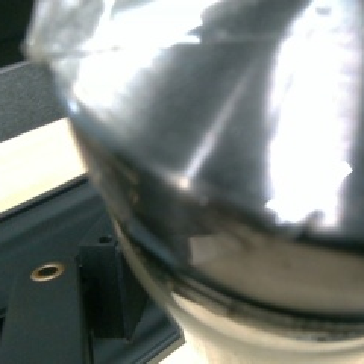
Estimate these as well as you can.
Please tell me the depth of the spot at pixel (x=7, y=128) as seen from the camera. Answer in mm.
1328
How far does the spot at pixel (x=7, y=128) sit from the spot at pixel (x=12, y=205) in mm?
1100
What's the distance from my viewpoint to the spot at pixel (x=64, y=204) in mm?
353
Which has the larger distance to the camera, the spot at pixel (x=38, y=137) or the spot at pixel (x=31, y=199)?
spot at pixel (x=38, y=137)
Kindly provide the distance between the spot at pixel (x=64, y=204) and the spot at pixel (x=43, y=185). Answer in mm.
40
